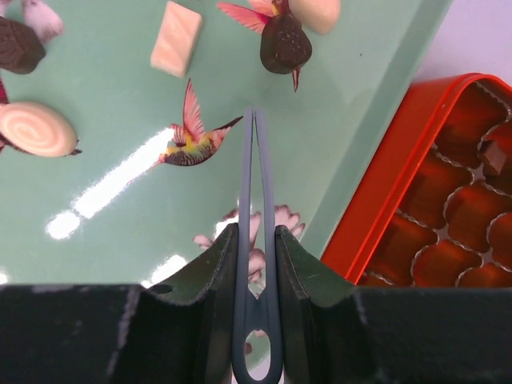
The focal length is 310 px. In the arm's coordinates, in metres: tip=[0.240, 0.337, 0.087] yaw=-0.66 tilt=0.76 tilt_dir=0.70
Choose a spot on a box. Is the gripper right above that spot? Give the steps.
Box: at (376, 216)
Where the gripper would land: (240, 204)
Error right in the image ≈ 0.075 m
Error up in the image ≈ -0.002 m
Image right, in the arm's axes = (cos(yaw), sin(yaw)) = (cos(-0.66), sin(-0.66)) = (0.790, -0.613)
Image up, in the arm's axes = (-sin(yaw), cos(yaw)) = (0.613, 0.790)
Move = error right · image right + error up · image up = 0.075 · (0.790, -0.613) + (-0.002) · (0.613, 0.790) = (0.058, -0.048) m
New position = tip + move = (0.240, 0.337) + (0.058, -0.048) = (0.298, 0.289) m
Distance to move = √(0.058² + (-0.048)²) = 0.075 m
Lined up (within 0.02 m)? 0.075 ≥ 0.02, so no
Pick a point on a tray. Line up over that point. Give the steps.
Tray: at (360, 96)
Where the gripper would land: (240, 204)
Error right in the image ≈ 0.084 m
Error up in the image ≈ 0.073 m
Image right, in the arm's axes = (cos(yaw), sin(yaw)) = (cos(-0.66), sin(-0.66)) = (0.790, -0.613)
Image up, in the arm's axes = (-sin(yaw), cos(yaw)) = (0.613, 0.790)
Move = error right · image right + error up · image up = 0.084 · (0.790, -0.613) + 0.073 · (0.613, 0.790) = (0.111, 0.006) m
New position = tip + move = (0.240, 0.337) + (0.111, 0.006) = (0.351, 0.343) m
Distance to move = √(0.111² + 0.006²) = 0.111 m
Lined up to begin with (within 0.02 m)? 0.111 ≥ 0.02, so no
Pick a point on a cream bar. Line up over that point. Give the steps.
Cream bar: at (176, 38)
Where the gripper would land: (240, 204)
Error right in the image ≈ -0.036 m
Error up in the image ≈ 0.097 m
Image right, in the arm's axes = (cos(yaw), sin(yaw)) = (cos(-0.66), sin(-0.66)) = (0.790, -0.613)
Image up, in the arm's axes = (-sin(yaw), cos(yaw)) = (0.613, 0.790)
Move = error right · image right + error up · image up = -0.036 · (0.790, -0.613) + 0.097 · (0.613, 0.790) = (0.031, 0.099) m
New position = tip + move = (0.240, 0.337) + (0.031, 0.099) = (0.271, 0.436) m
Distance to move = √(0.031² + 0.099²) = 0.104 m
Lined up to begin with (within 0.02 m)? 0.104 ≥ 0.02, so no
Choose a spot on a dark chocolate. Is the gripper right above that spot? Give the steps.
Dark chocolate: at (284, 43)
Where the gripper would land: (240, 204)
Error right in the image ≈ 0.024 m
Error up in the image ≈ 0.097 m
Image right, in the arm's axes = (cos(yaw), sin(yaw)) = (cos(-0.66), sin(-0.66)) = (0.790, -0.613)
Image up, in the arm's axes = (-sin(yaw), cos(yaw)) = (0.613, 0.790)
Move = error right · image right + error up · image up = 0.024 · (0.790, -0.613) + 0.097 · (0.613, 0.790) = (0.078, 0.062) m
New position = tip + move = (0.240, 0.337) + (0.078, 0.062) = (0.318, 0.399) m
Distance to move = √(0.078² + 0.062²) = 0.100 m
Lined up (within 0.02 m)? 0.100 ≥ 0.02, so no
